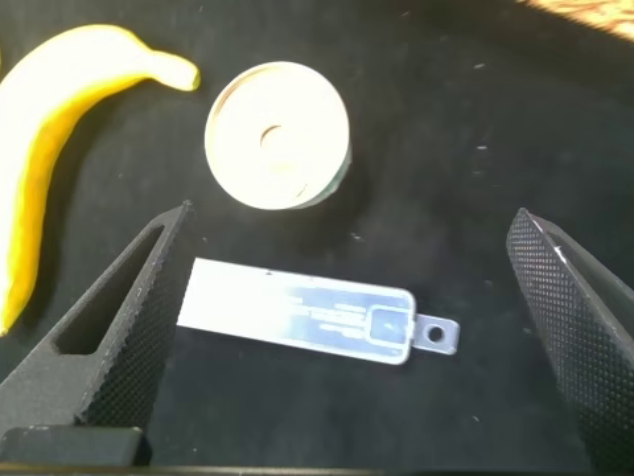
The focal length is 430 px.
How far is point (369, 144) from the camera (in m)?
0.218
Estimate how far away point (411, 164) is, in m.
0.215
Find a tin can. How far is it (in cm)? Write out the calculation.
Location: (278, 135)
Edges: (278, 62), (278, 209)
Apparent size = 209 − 62 = 147 px
Physical size ≈ 6.4 cm
Distance from the camera = focal length × physical size ÷ apparent size = 430 × 6.4 ÷ 147 = 18.7 cm
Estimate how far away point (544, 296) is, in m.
0.105
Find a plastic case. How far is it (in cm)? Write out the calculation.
Location: (296, 308)
Edges: (314, 349), (326, 278)
Apparent size = √((326 − 314)² + (349 − 278)²) = 72 px
Physical size ≈ 3.5 cm
Distance from the camera = focal length × physical size ÷ apparent size = 430 × 3.5 ÷ 72 = 20.9 cm
